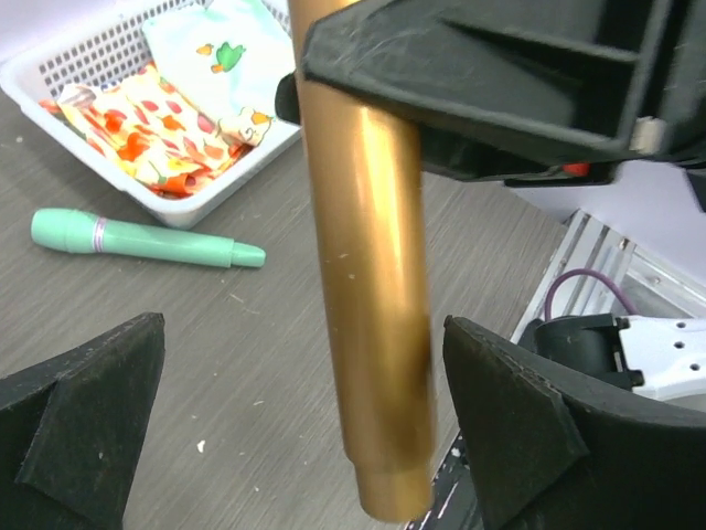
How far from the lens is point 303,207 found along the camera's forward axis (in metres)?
0.580

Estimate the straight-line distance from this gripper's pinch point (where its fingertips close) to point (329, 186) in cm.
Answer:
4.6

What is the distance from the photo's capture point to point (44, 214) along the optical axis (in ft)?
1.457

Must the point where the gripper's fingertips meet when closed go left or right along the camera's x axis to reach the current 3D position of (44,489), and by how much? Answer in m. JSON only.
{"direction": "left", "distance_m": 0.038}

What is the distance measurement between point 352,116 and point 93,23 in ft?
1.752

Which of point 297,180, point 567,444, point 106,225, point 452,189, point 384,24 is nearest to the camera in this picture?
point 567,444

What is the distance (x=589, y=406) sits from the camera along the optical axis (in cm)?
8.0

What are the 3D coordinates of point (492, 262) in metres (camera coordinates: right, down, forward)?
(0.172, -0.003, 0.612)

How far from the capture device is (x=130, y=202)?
523 mm

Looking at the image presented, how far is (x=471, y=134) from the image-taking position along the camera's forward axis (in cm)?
12.6

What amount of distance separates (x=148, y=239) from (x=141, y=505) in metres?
0.247

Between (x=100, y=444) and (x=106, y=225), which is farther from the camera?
(x=106, y=225)

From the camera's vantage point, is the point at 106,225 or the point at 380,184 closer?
the point at 380,184

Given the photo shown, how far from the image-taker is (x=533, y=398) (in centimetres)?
9.3

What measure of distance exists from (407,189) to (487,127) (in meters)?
0.024

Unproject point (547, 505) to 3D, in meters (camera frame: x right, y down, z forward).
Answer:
(0.035, 0.043, 0.088)

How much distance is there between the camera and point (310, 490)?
425 millimetres

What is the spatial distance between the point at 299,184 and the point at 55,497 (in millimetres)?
535

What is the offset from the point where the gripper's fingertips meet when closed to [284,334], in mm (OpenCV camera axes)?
(-57, 53, 345)

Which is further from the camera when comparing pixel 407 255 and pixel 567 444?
pixel 407 255

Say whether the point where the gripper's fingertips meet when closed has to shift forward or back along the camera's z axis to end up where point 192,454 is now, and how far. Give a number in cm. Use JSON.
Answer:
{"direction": "forward", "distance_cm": 26.6}

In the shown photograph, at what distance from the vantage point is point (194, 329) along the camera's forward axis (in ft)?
1.544

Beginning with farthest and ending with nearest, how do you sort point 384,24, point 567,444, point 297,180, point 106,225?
point 297,180 > point 106,225 > point 384,24 > point 567,444

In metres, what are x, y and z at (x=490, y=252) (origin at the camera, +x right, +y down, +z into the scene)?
(0.172, -0.016, 0.619)

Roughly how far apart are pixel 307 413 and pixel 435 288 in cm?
21.3

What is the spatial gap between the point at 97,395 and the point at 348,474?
38.4 cm

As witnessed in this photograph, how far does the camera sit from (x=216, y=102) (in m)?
0.565
